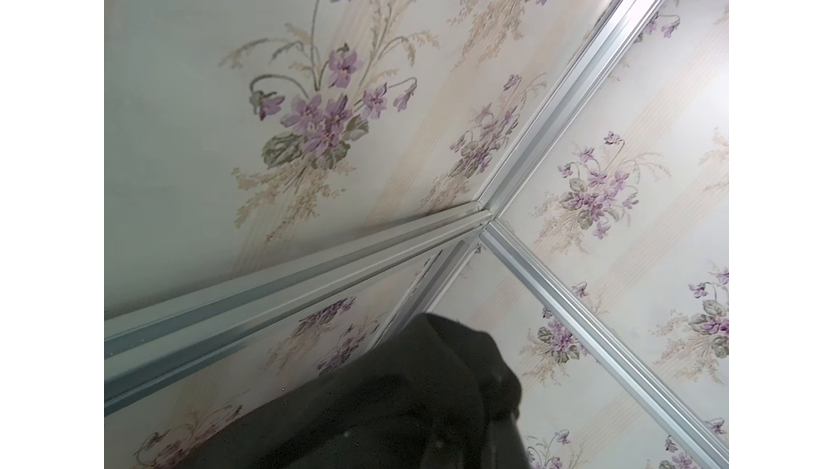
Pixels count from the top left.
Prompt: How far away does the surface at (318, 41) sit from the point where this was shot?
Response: approximately 18.4 cm

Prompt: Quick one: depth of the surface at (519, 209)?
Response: approximately 57.6 cm

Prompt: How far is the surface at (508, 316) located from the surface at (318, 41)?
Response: approximately 52.7 cm

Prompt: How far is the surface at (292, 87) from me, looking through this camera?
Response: approximately 19.5 cm

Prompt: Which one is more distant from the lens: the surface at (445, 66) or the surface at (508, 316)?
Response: the surface at (508, 316)

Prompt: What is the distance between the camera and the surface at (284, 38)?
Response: approximately 17.2 cm

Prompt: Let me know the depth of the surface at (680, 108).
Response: approximately 41.5 cm

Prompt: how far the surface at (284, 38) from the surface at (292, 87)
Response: approximately 2.7 cm

